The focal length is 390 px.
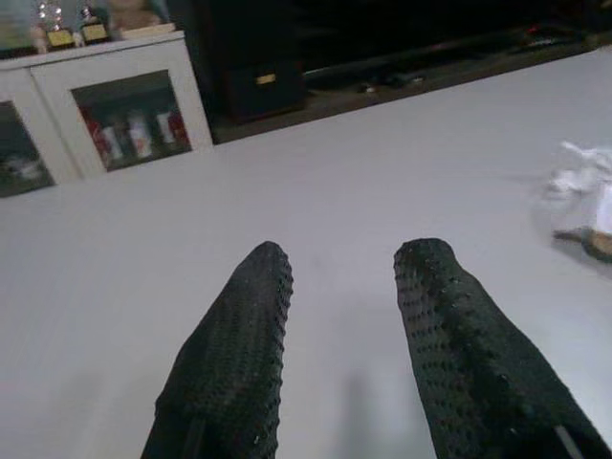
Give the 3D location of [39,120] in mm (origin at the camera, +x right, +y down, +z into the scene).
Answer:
(-634, -258, 907)

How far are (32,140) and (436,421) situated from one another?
1110 mm

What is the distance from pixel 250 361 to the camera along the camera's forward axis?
61 millimetres

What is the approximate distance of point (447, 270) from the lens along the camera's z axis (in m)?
0.077

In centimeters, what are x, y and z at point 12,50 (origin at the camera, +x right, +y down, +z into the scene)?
(-75.9, -45.9, 99.0)

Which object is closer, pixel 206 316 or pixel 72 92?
pixel 206 316

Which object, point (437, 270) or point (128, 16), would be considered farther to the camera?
point (128, 16)

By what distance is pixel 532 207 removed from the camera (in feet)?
1.175

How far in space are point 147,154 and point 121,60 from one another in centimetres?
25.0

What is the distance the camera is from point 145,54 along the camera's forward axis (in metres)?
0.949

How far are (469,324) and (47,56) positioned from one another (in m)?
1.111

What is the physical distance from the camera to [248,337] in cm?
6.5

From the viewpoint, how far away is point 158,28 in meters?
0.990

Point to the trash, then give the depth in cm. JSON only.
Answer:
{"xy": [579, 172], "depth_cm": 34.8}

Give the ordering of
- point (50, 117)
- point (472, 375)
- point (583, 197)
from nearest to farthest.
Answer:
point (472, 375), point (583, 197), point (50, 117)

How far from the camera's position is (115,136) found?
1.045 meters

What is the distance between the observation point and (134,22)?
1.032 m

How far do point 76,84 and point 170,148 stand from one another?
273mm
